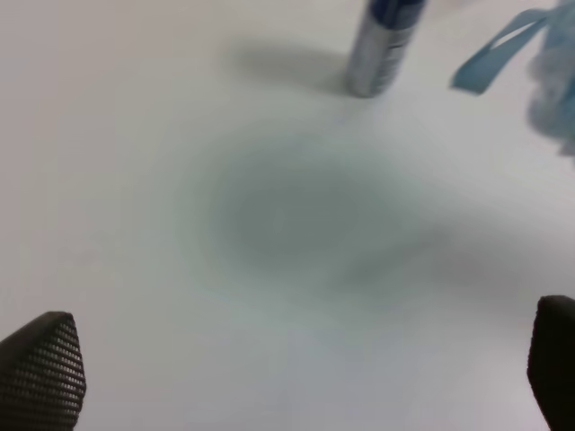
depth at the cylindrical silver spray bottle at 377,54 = 49.6 cm
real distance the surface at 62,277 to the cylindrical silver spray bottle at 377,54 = 33.3 cm
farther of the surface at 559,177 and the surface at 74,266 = the surface at 559,177
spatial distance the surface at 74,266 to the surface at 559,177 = 45.7 cm
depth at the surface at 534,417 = 45.6 cm
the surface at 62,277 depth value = 45.3 cm
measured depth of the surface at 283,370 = 44.8 cm
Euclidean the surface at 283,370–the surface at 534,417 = 21.1 cm
